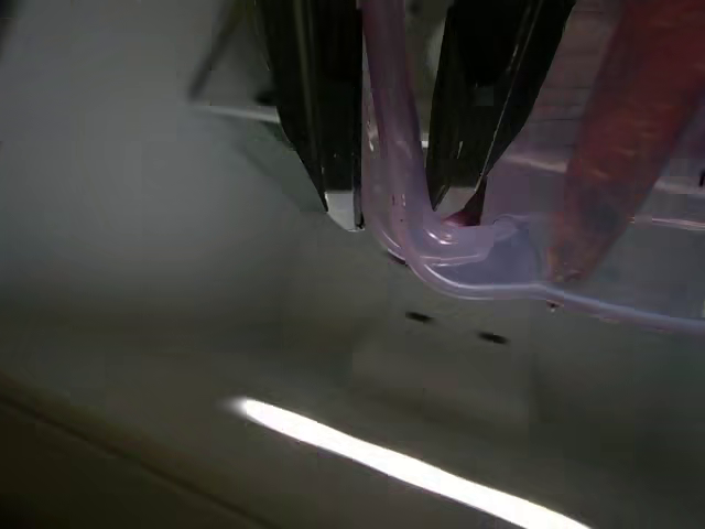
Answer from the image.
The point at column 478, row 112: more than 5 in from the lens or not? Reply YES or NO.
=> NO
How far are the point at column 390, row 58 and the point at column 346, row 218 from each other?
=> Just about 1.2 in.
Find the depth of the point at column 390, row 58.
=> The camera is 2.9 in from the point at column 390, row 58.
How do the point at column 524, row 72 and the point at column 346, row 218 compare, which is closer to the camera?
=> The point at column 524, row 72 is closer.
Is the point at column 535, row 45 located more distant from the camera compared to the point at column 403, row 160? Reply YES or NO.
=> NO
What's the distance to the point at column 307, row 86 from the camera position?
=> Roughly 2.7 in.
